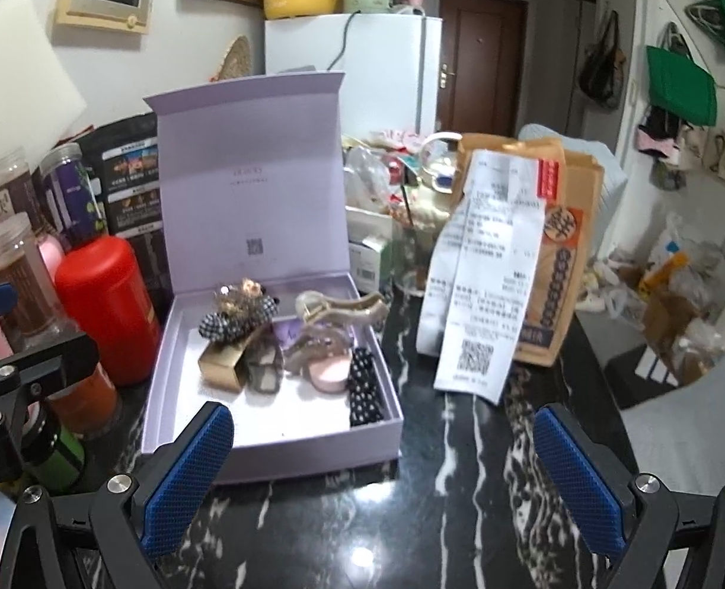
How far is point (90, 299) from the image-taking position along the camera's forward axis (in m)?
0.286

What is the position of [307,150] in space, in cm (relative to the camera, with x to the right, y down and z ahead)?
(-6.5, -16.6, 39.7)

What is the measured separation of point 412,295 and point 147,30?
68.8 centimetres

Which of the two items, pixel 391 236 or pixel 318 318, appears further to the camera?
pixel 391 236

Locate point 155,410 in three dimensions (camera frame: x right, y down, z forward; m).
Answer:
(-0.191, 0.104, 0.283)

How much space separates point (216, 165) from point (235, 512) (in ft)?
1.174

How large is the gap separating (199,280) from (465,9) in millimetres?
3829

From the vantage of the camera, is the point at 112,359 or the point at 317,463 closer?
the point at 317,463

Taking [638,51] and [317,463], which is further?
[638,51]

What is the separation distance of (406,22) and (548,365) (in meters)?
0.936

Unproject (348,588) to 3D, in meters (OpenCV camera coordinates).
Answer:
(-0.014, 0.218, 0.207)

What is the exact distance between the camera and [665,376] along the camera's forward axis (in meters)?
1.054

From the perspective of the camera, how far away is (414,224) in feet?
1.659

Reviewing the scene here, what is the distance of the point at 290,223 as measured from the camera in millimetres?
414

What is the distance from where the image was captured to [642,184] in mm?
1484

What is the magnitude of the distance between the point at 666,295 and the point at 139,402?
6.714 feet

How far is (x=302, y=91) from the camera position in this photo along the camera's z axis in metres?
0.371

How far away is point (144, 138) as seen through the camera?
352 millimetres

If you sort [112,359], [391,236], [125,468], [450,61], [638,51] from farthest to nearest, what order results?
[450,61]
[638,51]
[391,236]
[112,359]
[125,468]

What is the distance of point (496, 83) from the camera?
3.109m

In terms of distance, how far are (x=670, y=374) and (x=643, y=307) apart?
55.9 centimetres

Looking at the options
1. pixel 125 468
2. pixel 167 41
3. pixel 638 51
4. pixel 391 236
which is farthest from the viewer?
pixel 638 51

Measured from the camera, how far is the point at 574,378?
0.371 m
